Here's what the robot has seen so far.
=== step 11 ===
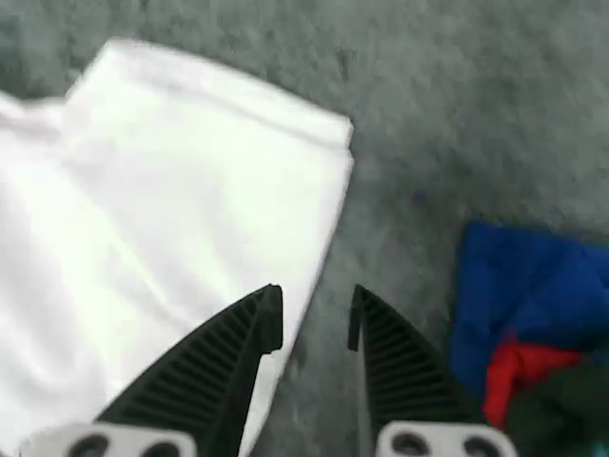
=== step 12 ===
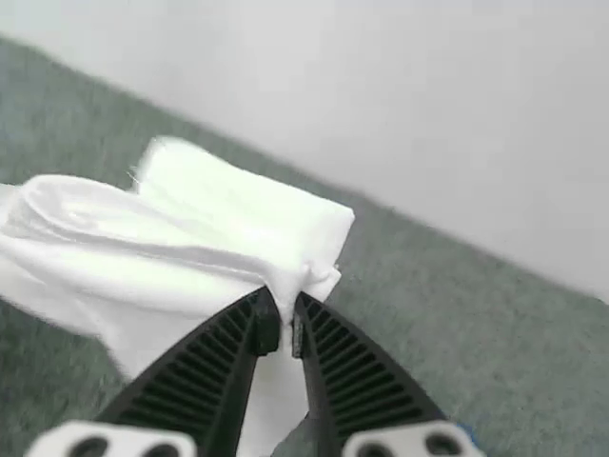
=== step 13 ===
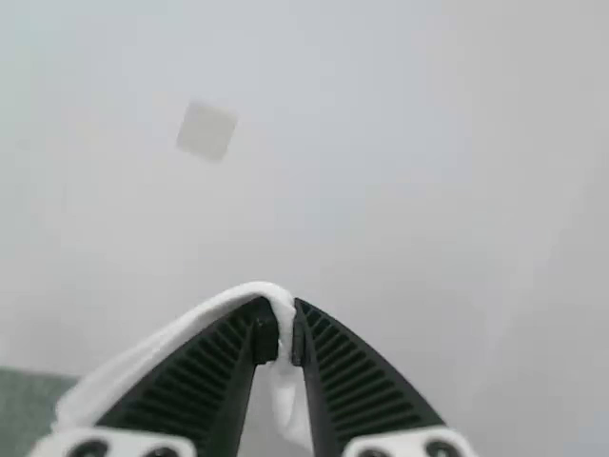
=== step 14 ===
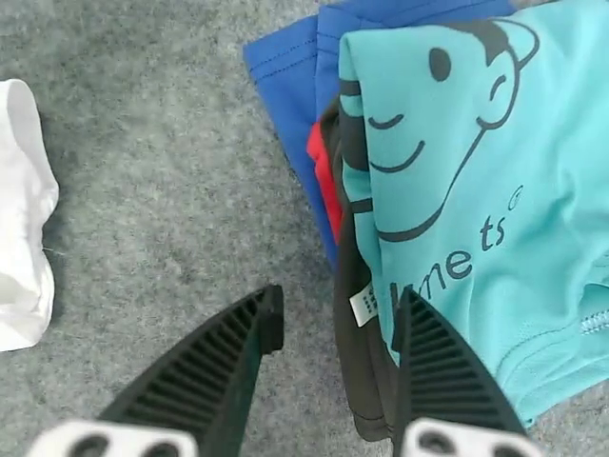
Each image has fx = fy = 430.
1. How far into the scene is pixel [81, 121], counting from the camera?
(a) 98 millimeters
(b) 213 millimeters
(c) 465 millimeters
(b)
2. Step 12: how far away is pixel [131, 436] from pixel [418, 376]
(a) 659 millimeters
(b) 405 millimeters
(b)
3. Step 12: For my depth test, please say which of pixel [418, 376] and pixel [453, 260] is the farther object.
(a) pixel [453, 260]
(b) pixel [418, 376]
(a)
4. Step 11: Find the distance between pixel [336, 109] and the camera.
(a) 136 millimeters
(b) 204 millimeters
(b)
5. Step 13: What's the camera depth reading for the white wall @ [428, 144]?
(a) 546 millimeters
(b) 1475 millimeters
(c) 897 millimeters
(a)
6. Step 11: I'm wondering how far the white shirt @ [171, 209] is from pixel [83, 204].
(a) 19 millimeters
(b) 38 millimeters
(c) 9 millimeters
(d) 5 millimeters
(b)
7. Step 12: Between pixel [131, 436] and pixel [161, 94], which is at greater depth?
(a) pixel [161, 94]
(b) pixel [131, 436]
(a)
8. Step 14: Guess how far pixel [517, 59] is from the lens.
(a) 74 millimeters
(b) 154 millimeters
(b)
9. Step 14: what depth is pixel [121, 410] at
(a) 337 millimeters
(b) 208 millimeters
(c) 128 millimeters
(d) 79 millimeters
(d)
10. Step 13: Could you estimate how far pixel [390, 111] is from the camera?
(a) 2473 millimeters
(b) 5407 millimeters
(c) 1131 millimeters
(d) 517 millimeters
(d)
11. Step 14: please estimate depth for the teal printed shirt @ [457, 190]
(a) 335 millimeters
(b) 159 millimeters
(b)
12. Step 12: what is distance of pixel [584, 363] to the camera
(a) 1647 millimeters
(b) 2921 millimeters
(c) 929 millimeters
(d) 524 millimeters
(d)
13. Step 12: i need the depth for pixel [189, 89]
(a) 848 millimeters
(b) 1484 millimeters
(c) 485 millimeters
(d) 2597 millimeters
(c)
